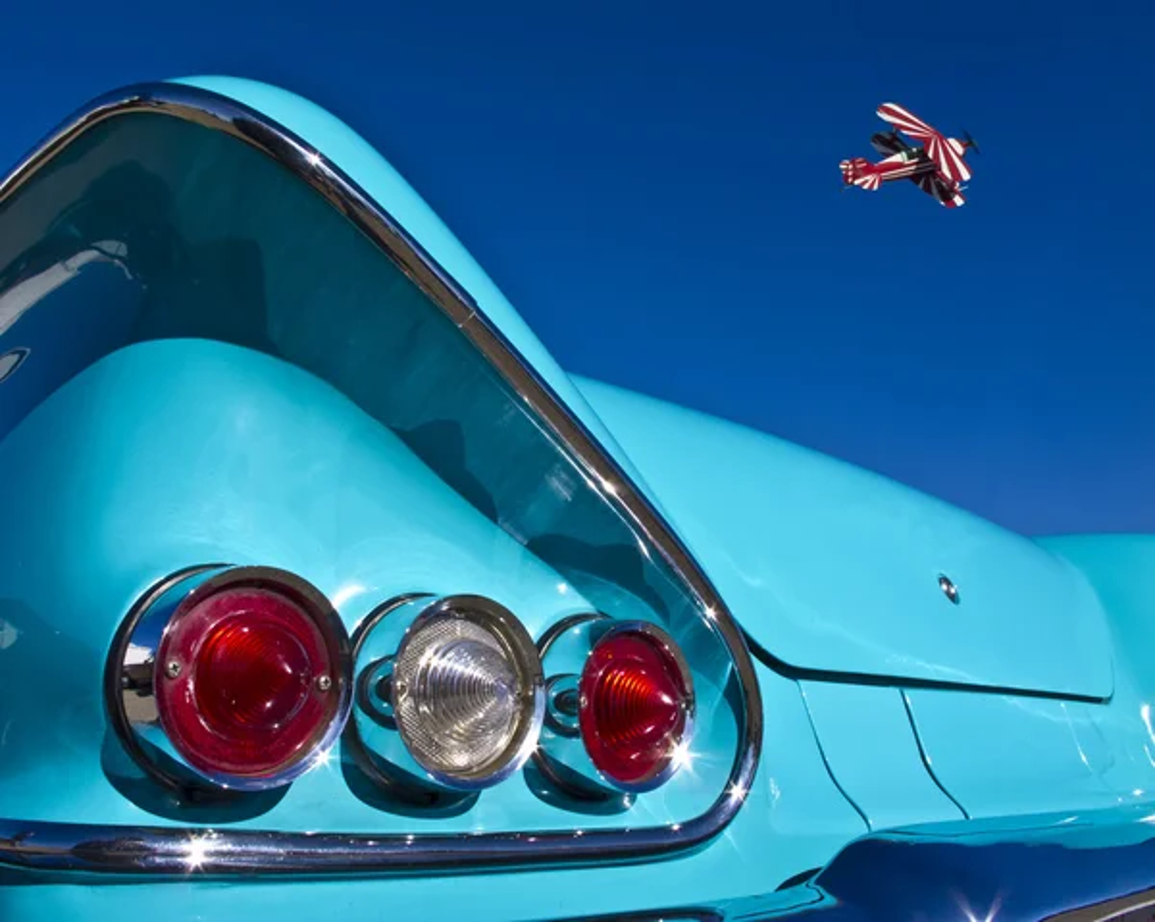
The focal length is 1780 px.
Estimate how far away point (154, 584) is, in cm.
110.2
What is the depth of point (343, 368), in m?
1.205
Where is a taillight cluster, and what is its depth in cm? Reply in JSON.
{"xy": [405, 684], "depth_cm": 112.7}
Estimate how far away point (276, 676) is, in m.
1.085
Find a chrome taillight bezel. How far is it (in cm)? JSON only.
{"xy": [147, 674], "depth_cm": 106.1}
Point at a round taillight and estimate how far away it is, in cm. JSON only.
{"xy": [251, 678], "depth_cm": 108.2}
